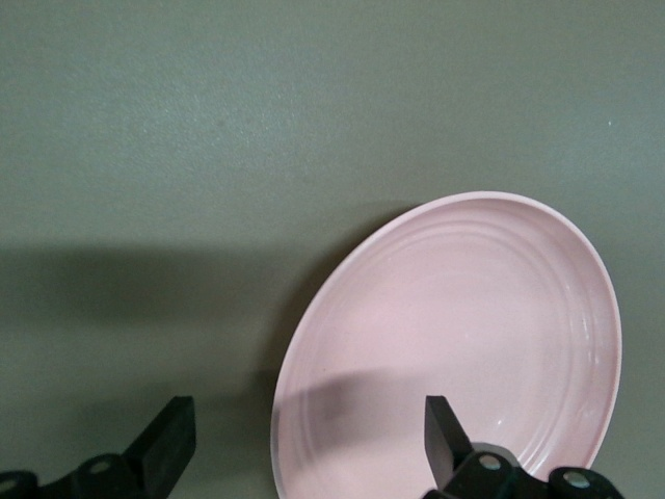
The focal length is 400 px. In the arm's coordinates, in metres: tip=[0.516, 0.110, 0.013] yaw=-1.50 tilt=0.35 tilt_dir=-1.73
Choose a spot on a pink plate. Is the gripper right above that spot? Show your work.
Pink plate: pixel (476, 301)
Spot straight below the gripper: (303, 393)
Offset right in the picture ≈ 0.096 m
Offset up in the picture ≈ 0.027 m
Picture right, in the arm's axes = (cos(yaw), sin(yaw)) = (cos(-1.50), sin(-1.50)) = (0.071, -0.997)
Picture up, in the arm's axes = (-sin(yaw), cos(yaw)) = (0.997, 0.071)
Move = offset right * picture right + offset up * picture up = 0.096 * (0.071, -0.997) + 0.027 * (0.997, 0.071) = (0.034, -0.094) m
New position = tip + move = (0.516, 0.110) + (0.034, -0.094) = (0.550, 0.016) m
Length of the move = sqrt(0.034^2 + (-0.094)^2) = 0.100 m
Lined up (within 0.02 m)? 0.100 >= 0.02, so no
